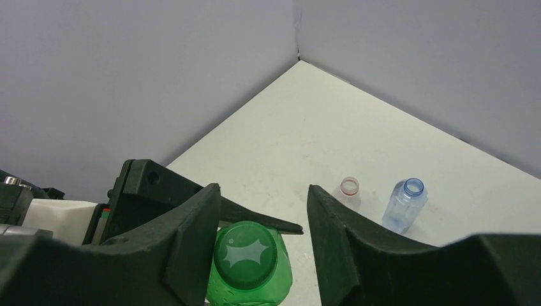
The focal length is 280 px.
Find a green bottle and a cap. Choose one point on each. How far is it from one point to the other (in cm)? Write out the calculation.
Green bottle: pixel (251, 280), depth: about 12.2 cm
Cap: pixel (245, 247), depth: about 12.5 cm
Gap across the image: about 1.4 cm
Depth gap = 12.5 - 12.2 = 0.3 cm
Straight-line distance = sqrt(gap across the image^2 + depth gap^2) = sqrt(1.4^2 + 0.3^2) = 1.4 cm
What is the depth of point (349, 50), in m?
0.77
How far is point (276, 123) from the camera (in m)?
0.82
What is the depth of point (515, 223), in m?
0.56
